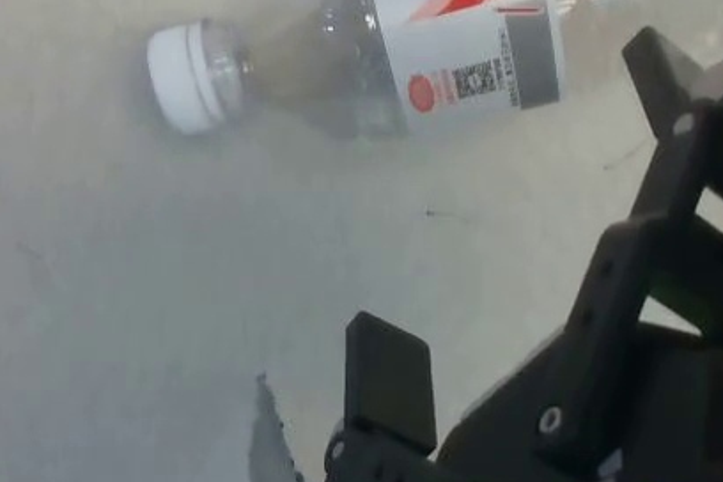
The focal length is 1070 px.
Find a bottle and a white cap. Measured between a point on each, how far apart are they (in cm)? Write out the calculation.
Bottle: at (442, 15), depth: about 29.7 cm
White cap: at (194, 110), depth: about 33.2 cm
Offset in the image plane: about 7.7 cm
Depth offset = 33.2 - 29.7 = 3.5 cm
Total distance = sqrt(offset in the image plane^2 + depth offset^2) = sqrt(7.7^2 + 3.5^2) = 8.5 cm
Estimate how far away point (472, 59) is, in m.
0.30
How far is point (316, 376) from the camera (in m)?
0.46
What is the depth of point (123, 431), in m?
0.47
